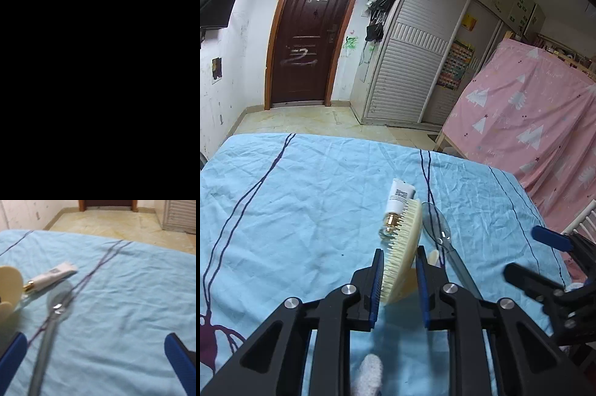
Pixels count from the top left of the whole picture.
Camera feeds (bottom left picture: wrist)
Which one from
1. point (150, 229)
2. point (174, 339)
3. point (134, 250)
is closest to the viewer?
point (174, 339)

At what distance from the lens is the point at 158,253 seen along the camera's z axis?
24.2 centimetres

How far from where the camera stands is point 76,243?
281 millimetres

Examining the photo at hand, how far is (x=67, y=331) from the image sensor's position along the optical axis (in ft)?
0.560

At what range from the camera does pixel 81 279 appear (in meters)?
0.221

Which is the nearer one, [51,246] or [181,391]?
[181,391]

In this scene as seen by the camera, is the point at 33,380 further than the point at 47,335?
No

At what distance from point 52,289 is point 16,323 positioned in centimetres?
6.4

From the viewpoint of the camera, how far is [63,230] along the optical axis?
6.420ft

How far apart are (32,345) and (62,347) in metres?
0.033

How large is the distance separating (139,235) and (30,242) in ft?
5.459

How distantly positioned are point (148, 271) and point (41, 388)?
19.2cm

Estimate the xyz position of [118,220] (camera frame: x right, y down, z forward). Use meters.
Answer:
(0.277, -1.026, 2.053)

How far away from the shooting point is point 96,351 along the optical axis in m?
0.154

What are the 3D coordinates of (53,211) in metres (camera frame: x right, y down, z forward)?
(-0.631, -1.223, 2.092)

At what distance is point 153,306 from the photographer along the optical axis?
0.604ft

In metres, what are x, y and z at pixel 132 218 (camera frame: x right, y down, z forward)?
(0.478, -1.091, 2.085)

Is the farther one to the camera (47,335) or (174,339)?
(47,335)

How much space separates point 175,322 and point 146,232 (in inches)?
73.34

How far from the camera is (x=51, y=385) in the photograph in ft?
0.433

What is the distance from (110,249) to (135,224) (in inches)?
76.16

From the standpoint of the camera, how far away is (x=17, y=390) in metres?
0.127

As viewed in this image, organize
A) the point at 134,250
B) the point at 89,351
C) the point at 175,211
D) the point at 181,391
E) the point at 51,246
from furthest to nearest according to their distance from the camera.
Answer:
the point at 175,211 → the point at 51,246 → the point at 134,250 → the point at 89,351 → the point at 181,391
